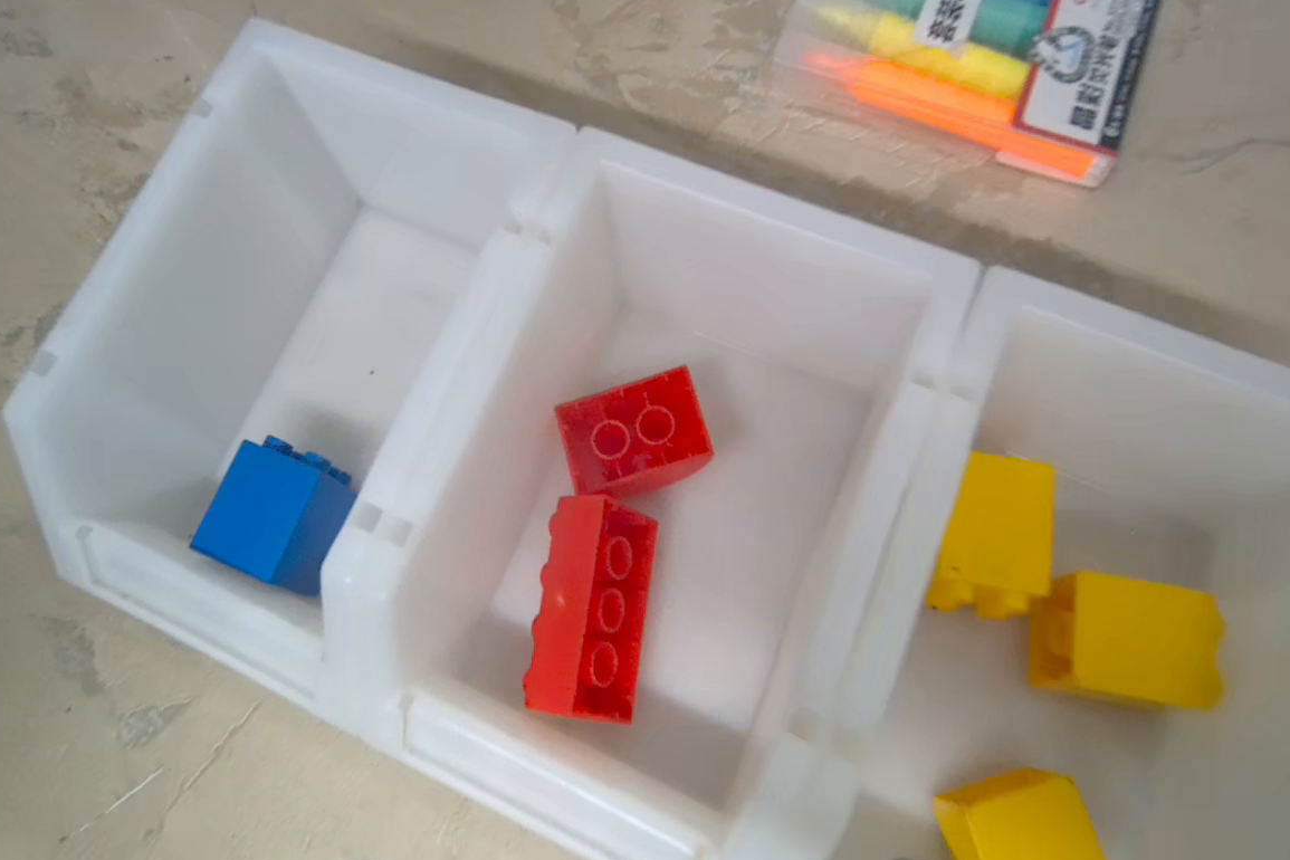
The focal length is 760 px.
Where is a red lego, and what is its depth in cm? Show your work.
Position in the image: (598, 572)
Opposite edges: (542, 601), (645, 614)
Size in pixels = sqrt((645 - 542)^2 + (614 - 601)^2) = 104 px
Real size: about 3.5 cm
Distance from the camera = focal length * real size / size in pixels = 760 * 3.5 / 104 = 25.6 cm
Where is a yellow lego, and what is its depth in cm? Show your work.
Position in the image: (1119, 637)
Opposite edges: (1119, 700), (1137, 580)
Size in pixels = sqrt((1137 - 1119)^2 + (700 - 580)^2) = 121 px
Real size: about 3.3 cm
Distance from the camera = focal length * real size / size in pixels = 760 * 3.3 / 121 = 20.7 cm
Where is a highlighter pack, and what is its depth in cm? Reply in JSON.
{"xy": [971, 22], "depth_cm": 29.6}
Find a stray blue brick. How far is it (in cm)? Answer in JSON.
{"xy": [278, 512], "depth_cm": 25.1}
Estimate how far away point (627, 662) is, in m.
0.24
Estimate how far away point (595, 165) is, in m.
0.22
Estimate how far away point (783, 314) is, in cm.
24.8
